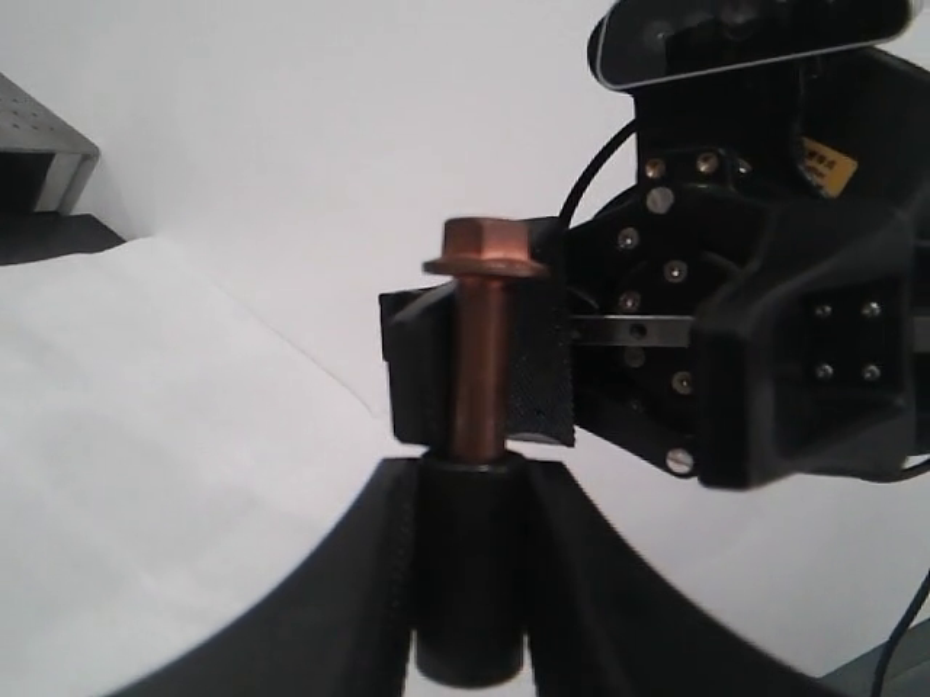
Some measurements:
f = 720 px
Operator: What's the depth to the copper bolt at (478, 328)?
Robot: 0.109 m
Operator: Quick one: depth of the yellow label at (824, 160)?
Robot: 0.158 m
Operator: Any idea how wide the yellow label at (824, 160) is?
Robot: 0.010 m
